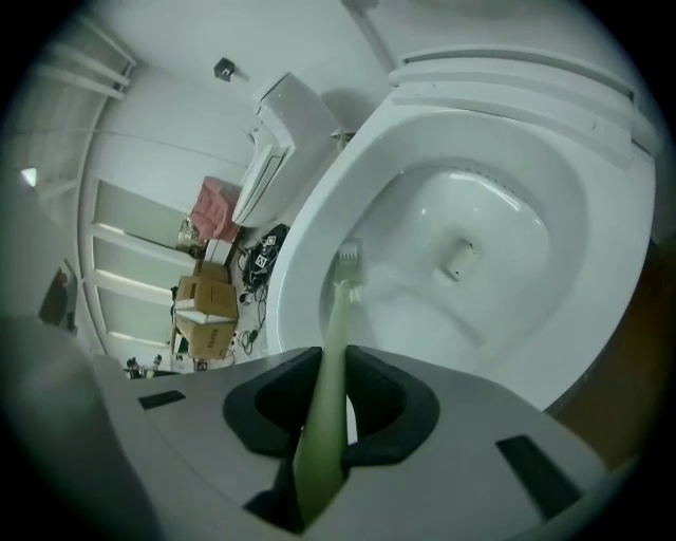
Determine whether the point at (242, 299) is positioned at a distance of less than 3000 mm from the camera. Return JSON.
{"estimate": true}
Work out how far the toilet brush @ (341, 306) is from the camera's viewpoint. Answer in millimeters. Return JSON.
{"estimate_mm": 146}
Kindly provide the distance between the toilet brush @ (341, 306) and the point at (341, 203). Answer in millimeters. Return JSON.
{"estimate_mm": 164}
Where along the depth axis is the point at (341, 203), counting from the camera? Answer in millimeters. Return JSON.
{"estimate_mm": 238}
